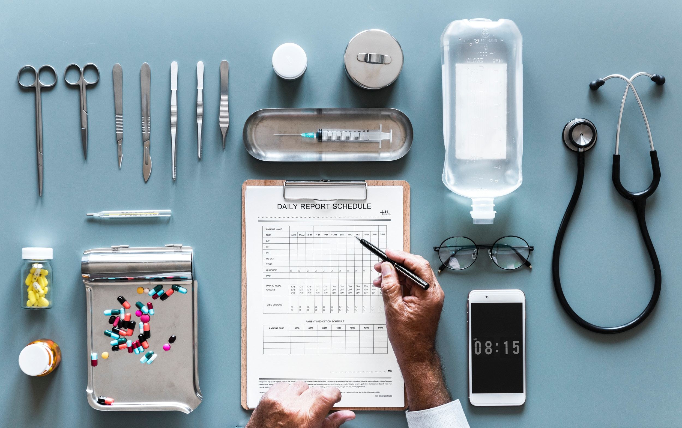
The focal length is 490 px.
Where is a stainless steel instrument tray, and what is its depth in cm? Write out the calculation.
Position in the image: (324, 119)
Endpoints: (243, 134), (412, 134)
Apparent span = 412 − 243 = 169 px
True span ≈ 22.1 cm
Distance from the camera = focal length × true span / apparent span = 490 × 22.1 / 169 = 64.1 cm
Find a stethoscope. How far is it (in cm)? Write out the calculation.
Position in the image: (582, 144)
Endpoints: (605, 332), (613, 74)
Apparent span = √((613 − 605)² + (332 − 74)²) = 258 px
True span ≈ 33.8 cm
Distance from the camera = focal length × true span / apparent span = 490 × 33.8 / 258 = 64.2 cm
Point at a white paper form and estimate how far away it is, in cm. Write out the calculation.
Position in the image: (320, 294)
Endpoints: (312, 200), (337, 405)
Apparent span = √((337 − 312)² + (405 − 200)²) = 207 px
True span ≈ 27.2 cm
Distance from the camera = focal length × true span / apparent span = 490 × 27.2 / 207 = 64.4 cm
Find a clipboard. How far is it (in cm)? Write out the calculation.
Position in the image: (313, 194)
Endpoints: (241, 405), (340, 182)
Apparent span = √((340 − 241)² + (405 − 182)²) = 244 px
True span ≈ 32.0 cm
Distance from the camera = focal length × true span / apparent span = 490 × 32.0 / 244 = 64.3 cm
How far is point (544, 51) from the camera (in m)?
0.64
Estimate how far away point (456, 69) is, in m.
0.62
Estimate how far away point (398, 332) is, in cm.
59.5
